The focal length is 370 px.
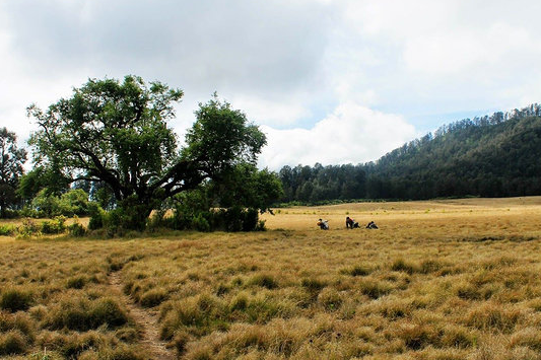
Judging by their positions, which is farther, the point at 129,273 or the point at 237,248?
the point at 237,248

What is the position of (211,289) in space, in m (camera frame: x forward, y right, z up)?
(8.93, -1.41, -2.68)

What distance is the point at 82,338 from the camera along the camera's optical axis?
625 cm

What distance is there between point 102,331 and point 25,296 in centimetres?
311

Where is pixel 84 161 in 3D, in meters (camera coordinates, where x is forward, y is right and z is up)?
(29.21, -14.07, 1.33)

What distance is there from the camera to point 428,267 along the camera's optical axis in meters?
10.5

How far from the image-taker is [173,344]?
21.0 ft

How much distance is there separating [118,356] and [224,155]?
23.7 m

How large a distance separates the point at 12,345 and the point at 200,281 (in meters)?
4.30

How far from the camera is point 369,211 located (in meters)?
78.0

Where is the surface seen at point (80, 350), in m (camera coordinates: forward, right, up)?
(5.98, -3.01, -2.73)

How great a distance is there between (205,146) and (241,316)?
73.8ft

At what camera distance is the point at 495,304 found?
22.1ft

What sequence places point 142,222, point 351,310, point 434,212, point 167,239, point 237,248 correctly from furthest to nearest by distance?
point 434,212
point 142,222
point 167,239
point 237,248
point 351,310

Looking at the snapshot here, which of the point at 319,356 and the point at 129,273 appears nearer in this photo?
the point at 319,356

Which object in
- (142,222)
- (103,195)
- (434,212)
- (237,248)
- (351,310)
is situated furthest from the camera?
(434,212)

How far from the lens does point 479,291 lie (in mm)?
7807

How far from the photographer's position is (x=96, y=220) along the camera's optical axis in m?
27.3

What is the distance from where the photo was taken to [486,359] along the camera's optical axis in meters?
4.71

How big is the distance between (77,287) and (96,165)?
21.2 metres

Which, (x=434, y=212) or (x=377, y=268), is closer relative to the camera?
(x=377, y=268)

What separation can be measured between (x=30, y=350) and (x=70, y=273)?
5.85 metres

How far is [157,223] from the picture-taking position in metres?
27.6
